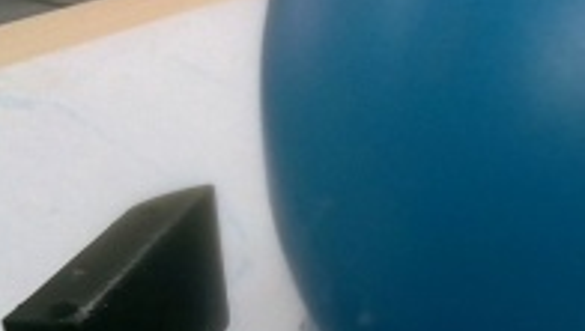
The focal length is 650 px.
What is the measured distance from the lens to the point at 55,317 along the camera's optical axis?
7.1 centimetres

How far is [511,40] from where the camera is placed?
44mm

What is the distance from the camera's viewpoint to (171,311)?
3.47 inches

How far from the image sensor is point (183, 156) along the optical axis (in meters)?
0.303

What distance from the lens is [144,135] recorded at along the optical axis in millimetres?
317

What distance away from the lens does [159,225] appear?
0.090 meters

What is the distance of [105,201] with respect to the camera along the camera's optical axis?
0.909ft

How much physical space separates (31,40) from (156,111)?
0.149m

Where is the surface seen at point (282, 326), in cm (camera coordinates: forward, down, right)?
(22.2, 5.5, -0.3)

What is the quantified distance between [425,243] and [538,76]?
15mm

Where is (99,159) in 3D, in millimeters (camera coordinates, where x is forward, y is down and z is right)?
(302, -2, -82)

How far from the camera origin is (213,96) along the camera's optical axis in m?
0.349

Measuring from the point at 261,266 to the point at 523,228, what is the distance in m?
0.212

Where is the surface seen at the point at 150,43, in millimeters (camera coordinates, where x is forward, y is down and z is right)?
(399, -70, -79)

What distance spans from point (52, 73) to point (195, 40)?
82 mm

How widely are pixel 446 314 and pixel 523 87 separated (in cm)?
1.7

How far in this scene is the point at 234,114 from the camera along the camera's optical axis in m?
0.335

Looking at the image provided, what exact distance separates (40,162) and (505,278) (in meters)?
0.288
